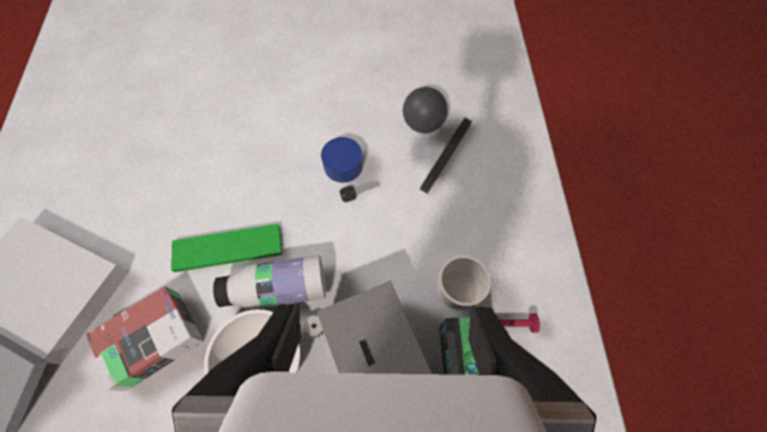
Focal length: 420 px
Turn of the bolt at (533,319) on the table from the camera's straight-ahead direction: 90°
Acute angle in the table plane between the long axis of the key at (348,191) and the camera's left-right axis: 20°
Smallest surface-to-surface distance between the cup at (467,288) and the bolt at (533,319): 1.8 cm
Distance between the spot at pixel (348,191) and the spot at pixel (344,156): 4.0 cm
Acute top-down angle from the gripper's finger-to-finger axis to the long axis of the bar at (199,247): 11°
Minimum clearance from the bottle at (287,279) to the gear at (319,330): 1.4 cm
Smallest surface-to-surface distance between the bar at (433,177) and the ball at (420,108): 1.8 cm
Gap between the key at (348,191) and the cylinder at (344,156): 0.7 cm
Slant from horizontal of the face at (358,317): 0°
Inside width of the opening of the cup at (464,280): 4.4 cm
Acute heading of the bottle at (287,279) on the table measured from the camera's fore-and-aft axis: 81°
